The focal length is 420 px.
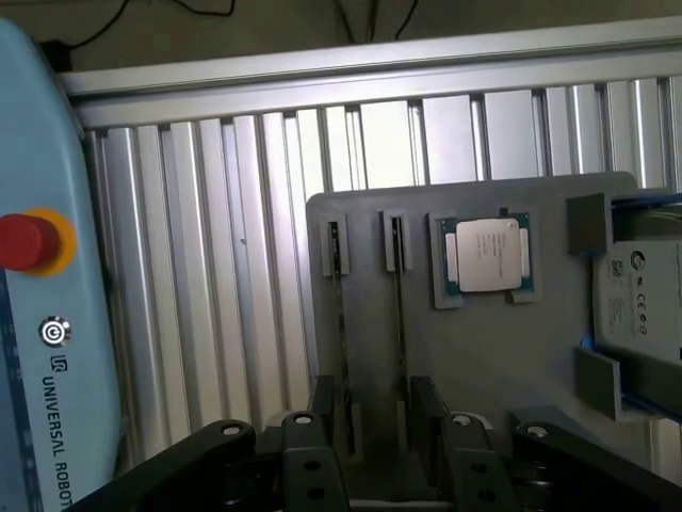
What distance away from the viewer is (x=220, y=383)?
0.893 feet

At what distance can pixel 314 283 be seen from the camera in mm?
264

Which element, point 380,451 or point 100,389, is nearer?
point 100,389

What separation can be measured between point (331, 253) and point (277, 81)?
0.123 metres

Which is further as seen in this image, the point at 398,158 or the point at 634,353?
the point at 398,158

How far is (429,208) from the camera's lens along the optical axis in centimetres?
25.9

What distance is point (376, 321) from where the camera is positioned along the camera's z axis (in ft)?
0.856

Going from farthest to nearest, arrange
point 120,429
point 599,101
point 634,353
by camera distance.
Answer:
point 599,101 → point 120,429 → point 634,353

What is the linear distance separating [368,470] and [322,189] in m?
0.180

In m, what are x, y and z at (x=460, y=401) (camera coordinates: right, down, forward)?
(0.076, 0.088, 0.262)

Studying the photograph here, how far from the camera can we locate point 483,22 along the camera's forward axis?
1031 millimetres

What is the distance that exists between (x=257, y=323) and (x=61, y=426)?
0.398ft

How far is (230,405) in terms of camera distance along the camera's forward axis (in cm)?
27.3

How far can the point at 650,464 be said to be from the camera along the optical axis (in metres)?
0.267

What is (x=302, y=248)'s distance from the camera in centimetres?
27.1

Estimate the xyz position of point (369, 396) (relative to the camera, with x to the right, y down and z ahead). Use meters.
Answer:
(0.018, 0.084, 0.262)

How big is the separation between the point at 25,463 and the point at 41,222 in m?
0.139

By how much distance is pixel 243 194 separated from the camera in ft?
0.886

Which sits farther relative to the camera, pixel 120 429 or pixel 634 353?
pixel 120 429

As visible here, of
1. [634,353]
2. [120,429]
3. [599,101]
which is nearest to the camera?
[634,353]

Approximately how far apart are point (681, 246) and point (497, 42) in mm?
163

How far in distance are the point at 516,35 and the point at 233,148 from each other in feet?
0.639

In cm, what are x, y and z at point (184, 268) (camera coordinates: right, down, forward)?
(-10.1, 0.5, 27.2)
